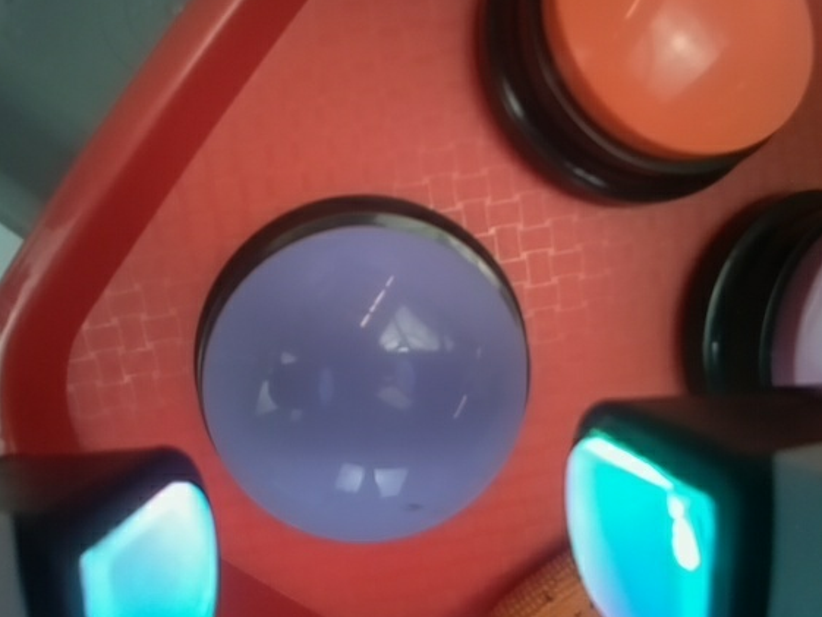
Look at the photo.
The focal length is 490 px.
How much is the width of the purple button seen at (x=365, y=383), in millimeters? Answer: Roughly 70 millimeters
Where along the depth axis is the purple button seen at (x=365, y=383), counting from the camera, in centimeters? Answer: Roughly 10 centimeters
